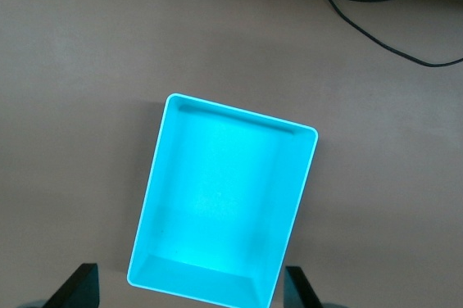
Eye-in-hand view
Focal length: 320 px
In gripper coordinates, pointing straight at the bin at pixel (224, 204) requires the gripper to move down.
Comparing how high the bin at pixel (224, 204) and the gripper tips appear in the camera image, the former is higher.
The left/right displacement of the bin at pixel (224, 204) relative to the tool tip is 3.4 cm right.
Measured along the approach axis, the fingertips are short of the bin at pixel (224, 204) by 43.4 cm.
